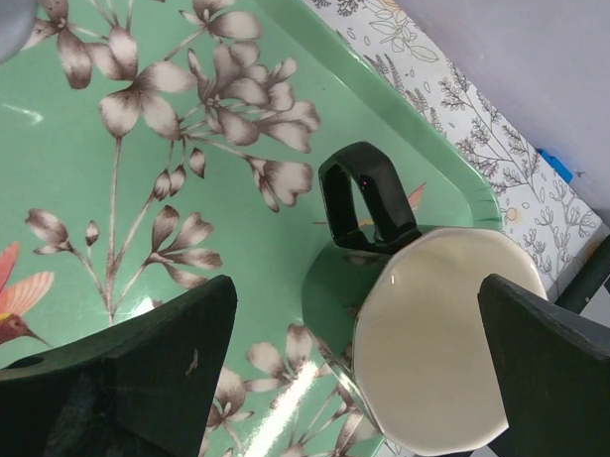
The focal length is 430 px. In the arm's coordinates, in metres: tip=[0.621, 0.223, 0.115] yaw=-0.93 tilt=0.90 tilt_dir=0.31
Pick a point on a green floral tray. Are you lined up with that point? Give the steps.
Green floral tray: at (134, 146)
Going straight down, the gripper lands at: (292, 255)
Gap right in the image ≈ -0.079 m
Gap up in the image ≈ 0.058 m
Image right, in the arm's axes = (cos(yaw), sin(yaw)) = (cos(-0.93), sin(-0.93)) = (0.598, -0.802)
Image up, in the arm's axes = (-sin(yaw), cos(yaw)) = (0.802, 0.598)
Move = gap right · image right + gap up · image up = -0.079 · (0.598, -0.802) + 0.058 · (0.802, 0.598) = (-0.001, 0.098) m
Goal = tip + move = (0.621, 0.223) + (-0.001, 0.098) = (0.620, 0.321) m
Distance to move = √((-0.001)² + 0.098²) = 0.098 m
Lined up (within 0.02 m)? 0.098 ≥ 0.02, so no
